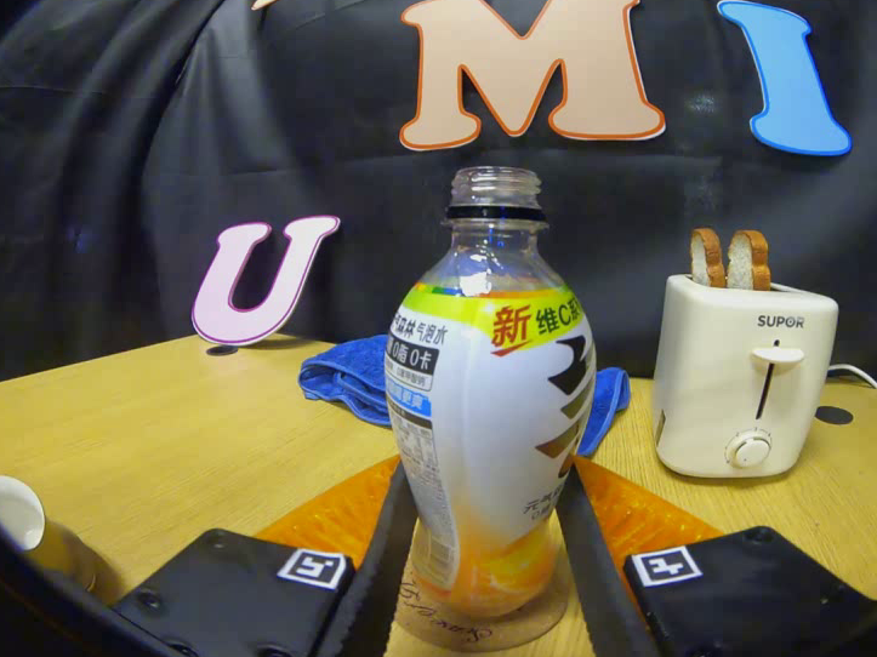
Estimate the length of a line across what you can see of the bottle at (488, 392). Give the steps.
Physical size ≈ 6.2 cm
Opposite edges: (387, 392), (592, 392)
Apparent size = 592 − 387 = 205 px
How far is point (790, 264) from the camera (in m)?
0.461
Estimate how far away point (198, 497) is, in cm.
20.1
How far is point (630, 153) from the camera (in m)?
0.505
